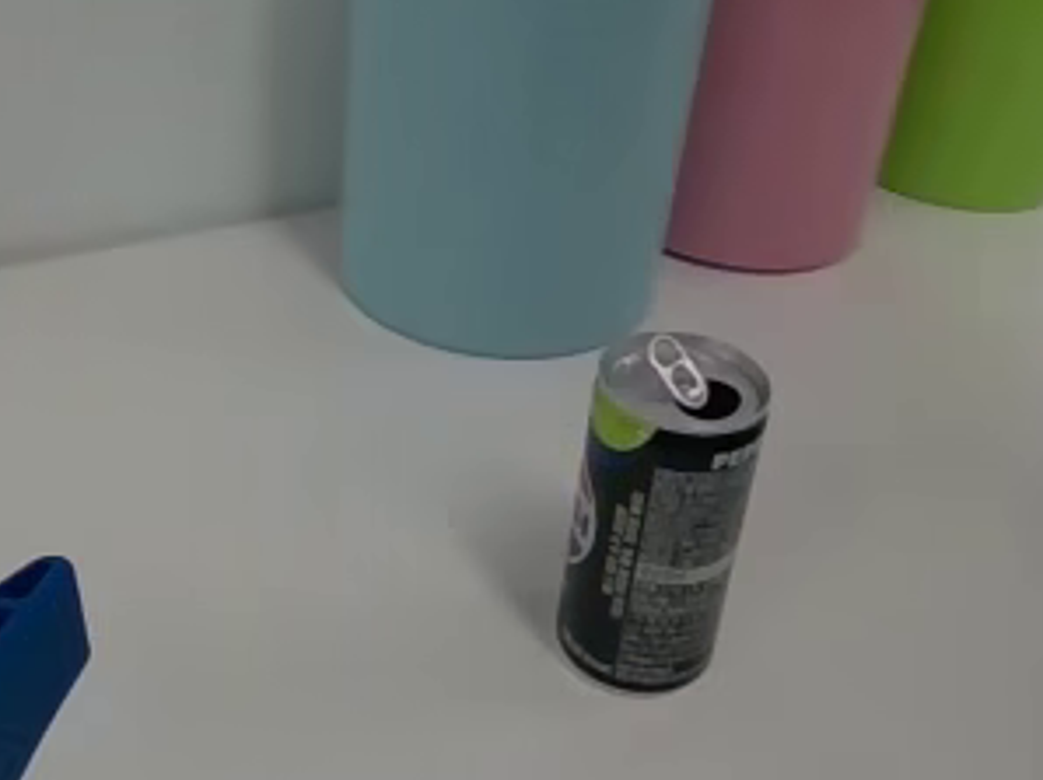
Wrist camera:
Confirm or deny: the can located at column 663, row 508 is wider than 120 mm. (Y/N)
N
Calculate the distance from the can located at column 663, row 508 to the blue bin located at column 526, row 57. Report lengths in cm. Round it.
21
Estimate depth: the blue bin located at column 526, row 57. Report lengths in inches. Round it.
21
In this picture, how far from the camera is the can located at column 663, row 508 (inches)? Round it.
16
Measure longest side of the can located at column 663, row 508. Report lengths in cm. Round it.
11
